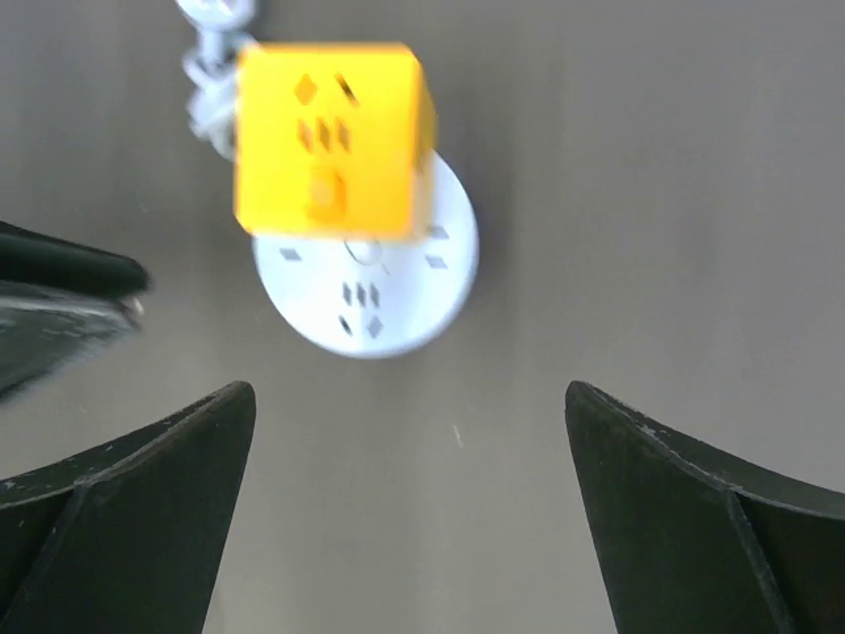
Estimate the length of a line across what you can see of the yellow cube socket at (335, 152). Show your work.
Actual size: about 6.0 cm
Edges: (332, 236), (339, 46)
Size in the image = sqrt((339 - 332)^2 + (236 - 46)^2) = 190 px
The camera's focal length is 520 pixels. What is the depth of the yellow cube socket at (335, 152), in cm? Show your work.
Depth = focal length * actual size / size in the image = 520 * 6.0 / 190 = 16.4 cm
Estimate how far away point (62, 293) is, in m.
0.168
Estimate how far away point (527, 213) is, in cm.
24.9
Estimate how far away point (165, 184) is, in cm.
26.4
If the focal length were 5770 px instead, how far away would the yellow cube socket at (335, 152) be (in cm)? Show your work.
Depth = focal length * actual size / size in the image = 5770 * 6.0 / 190 = 182.2 cm
